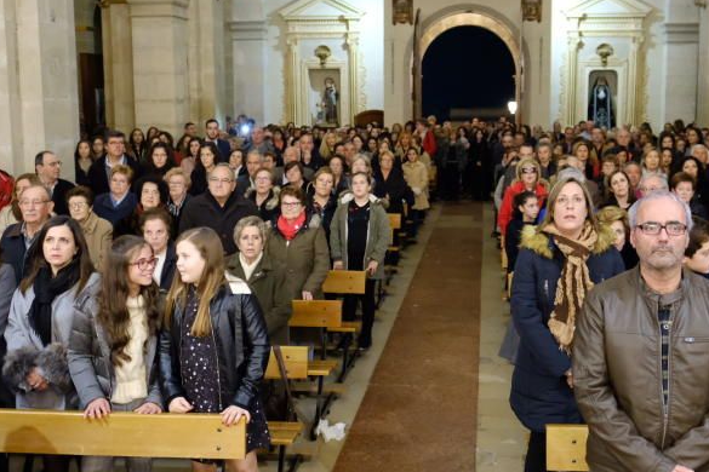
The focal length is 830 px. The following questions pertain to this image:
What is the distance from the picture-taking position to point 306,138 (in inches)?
459

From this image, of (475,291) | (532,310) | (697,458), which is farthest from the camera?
(475,291)

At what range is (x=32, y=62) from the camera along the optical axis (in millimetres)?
9662

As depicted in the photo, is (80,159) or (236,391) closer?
(236,391)

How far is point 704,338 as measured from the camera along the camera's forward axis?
8.94 feet

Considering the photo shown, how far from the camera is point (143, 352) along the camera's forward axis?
409cm

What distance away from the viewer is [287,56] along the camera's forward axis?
2242cm

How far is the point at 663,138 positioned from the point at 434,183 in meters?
5.14

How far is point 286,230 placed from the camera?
6336mm

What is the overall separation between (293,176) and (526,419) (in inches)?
180

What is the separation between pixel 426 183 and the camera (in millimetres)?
13451

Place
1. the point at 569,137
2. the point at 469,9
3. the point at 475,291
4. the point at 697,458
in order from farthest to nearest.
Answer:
1. the point at 469,9
2. the point at 569,137
3. the point at 475,291
4. the point at 697,458

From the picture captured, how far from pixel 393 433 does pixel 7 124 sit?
6.20m

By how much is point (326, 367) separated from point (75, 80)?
6.70 metres

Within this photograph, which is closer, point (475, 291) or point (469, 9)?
point (475, 291)

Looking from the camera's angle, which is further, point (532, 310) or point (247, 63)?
point (247, 63)

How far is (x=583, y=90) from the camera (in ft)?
71.3

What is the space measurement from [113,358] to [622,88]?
64.8ft

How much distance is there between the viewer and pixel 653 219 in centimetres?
272

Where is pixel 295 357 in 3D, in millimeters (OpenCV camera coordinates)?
(-357, 738, 5152)

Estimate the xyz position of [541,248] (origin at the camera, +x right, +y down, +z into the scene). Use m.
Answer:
(0.86, 0.06, 3.81)

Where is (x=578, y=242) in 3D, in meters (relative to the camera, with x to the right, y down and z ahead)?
(1.02, 0.03, 3.75)

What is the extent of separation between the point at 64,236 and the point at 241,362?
1.12 m
